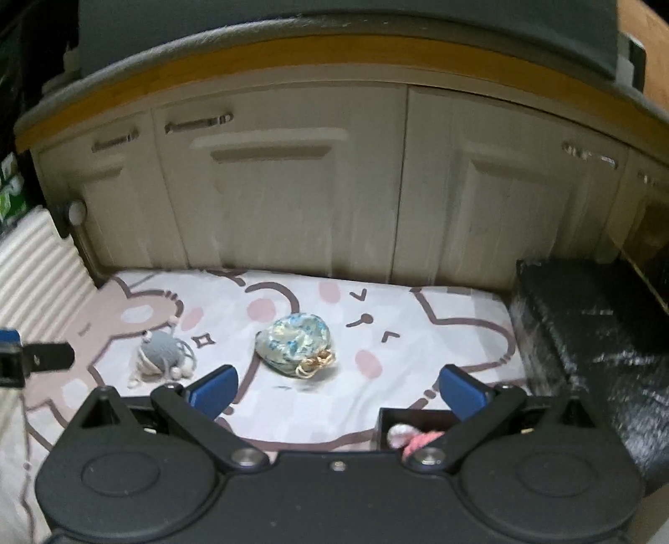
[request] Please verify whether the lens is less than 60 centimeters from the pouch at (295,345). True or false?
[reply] True
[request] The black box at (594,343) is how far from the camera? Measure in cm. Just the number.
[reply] 27.3
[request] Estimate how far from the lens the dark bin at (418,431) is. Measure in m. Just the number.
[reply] 0.257
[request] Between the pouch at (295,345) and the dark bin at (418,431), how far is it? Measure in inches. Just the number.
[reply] 6.6
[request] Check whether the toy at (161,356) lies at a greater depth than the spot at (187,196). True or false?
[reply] False
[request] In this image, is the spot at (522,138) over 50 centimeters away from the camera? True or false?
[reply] False
